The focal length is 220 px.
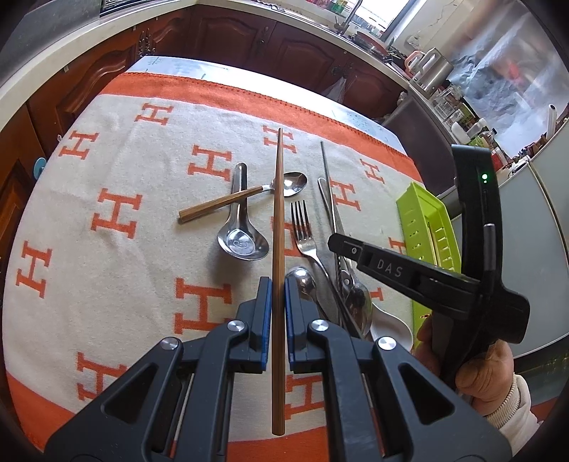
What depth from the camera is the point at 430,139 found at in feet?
2.402

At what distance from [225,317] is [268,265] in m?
0.061

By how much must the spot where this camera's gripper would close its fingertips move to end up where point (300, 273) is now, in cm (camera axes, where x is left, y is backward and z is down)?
(-2.1, -7.2, 1.3)

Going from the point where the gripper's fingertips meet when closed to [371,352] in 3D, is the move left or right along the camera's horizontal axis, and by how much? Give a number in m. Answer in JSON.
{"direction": "right", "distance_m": 0.035}

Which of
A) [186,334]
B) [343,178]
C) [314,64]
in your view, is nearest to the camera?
[186,334]

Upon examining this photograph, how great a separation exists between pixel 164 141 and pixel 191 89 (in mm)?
130

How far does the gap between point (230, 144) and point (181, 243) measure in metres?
0.136

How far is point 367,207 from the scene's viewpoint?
29.4cm

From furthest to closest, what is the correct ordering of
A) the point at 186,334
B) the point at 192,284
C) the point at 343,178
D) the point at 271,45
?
the point at 271,45 → the point at 343,178 → the point at 192,284 → the point at 186,334

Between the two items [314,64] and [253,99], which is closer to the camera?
[253,99]

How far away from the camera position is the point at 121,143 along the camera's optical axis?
0.616ft

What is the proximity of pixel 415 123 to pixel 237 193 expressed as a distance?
102.4 cm

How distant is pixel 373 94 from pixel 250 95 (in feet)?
3.033

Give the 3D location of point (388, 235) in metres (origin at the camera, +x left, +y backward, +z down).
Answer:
(-0.157, -0.286, 0.017)

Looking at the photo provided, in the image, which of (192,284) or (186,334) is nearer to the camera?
(186,334)

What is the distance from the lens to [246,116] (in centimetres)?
28.6

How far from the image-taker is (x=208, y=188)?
0.684ft

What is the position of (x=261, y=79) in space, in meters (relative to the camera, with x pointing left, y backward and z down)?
(0.035, -0.374, -0.292)

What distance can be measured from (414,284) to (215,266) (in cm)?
14.9

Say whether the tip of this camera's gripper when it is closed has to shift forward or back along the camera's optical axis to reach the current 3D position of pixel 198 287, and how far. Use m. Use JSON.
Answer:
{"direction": "forward", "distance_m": 0.032}

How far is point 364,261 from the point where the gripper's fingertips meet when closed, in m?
0.057

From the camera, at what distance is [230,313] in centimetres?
16.3

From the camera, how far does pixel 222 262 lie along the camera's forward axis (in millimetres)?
180

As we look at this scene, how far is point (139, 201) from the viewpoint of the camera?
0.172 m

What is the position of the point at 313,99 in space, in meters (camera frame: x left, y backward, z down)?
(-0.074, -0.407, -0.262)

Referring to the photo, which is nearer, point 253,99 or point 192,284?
point 192,284

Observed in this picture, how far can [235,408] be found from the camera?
123mm
